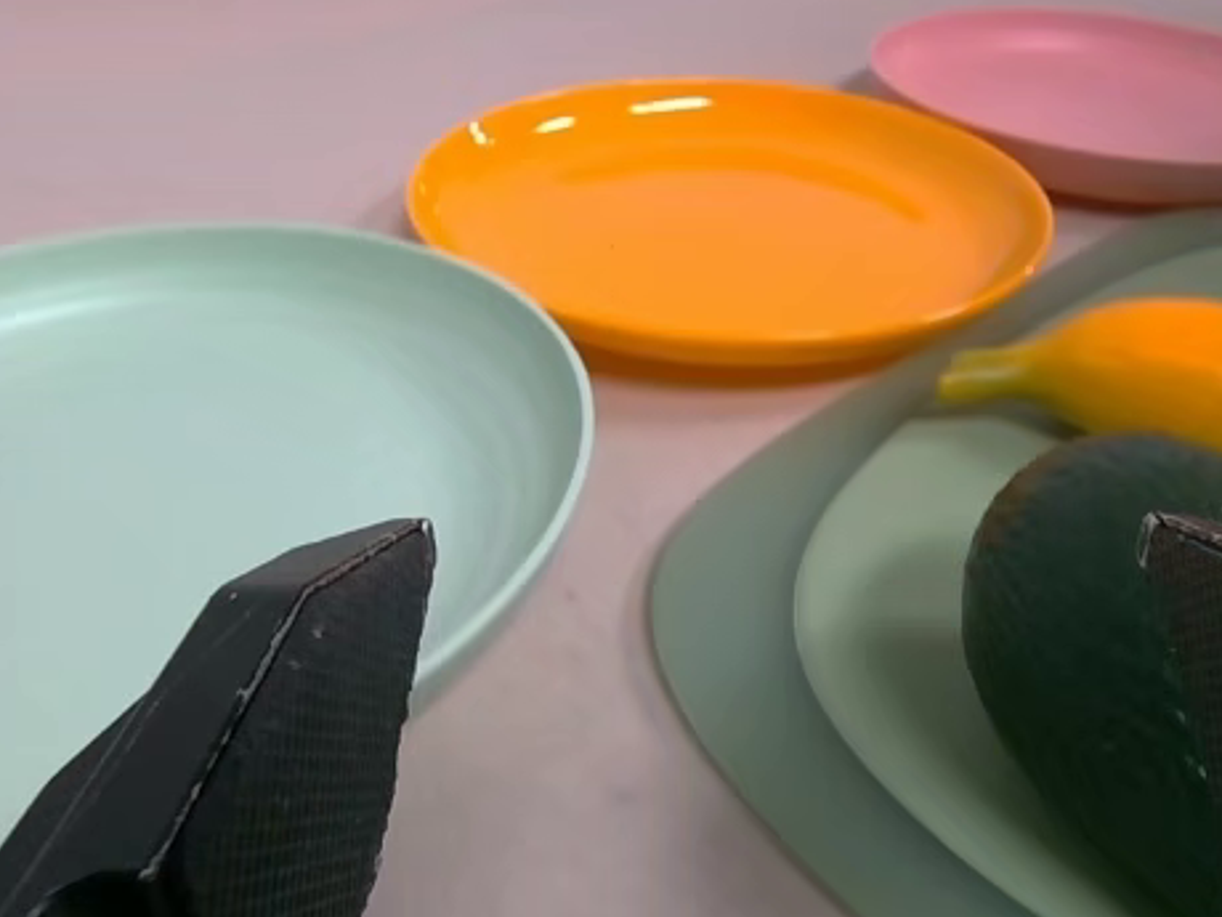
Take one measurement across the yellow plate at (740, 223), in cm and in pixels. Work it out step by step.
Physical span ≈ 17.5 cm
Endpoints: (415, 223), (1050, 223)
Span in pixels = 1050 - 415 = 635 px
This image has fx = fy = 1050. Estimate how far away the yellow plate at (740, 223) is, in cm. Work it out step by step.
Distance from the camera = focal length · physical span / span in pixels = 1050 · 17.5 / 635 = 28.9 cm
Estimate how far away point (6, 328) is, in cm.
25.8
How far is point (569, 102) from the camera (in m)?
0.355
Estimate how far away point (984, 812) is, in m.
0.151
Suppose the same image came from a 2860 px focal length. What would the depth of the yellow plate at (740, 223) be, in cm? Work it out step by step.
Distance from the camera = focal length · physical span / span in pixels = 2860 · 17.5 / 635 = 78.8 cm
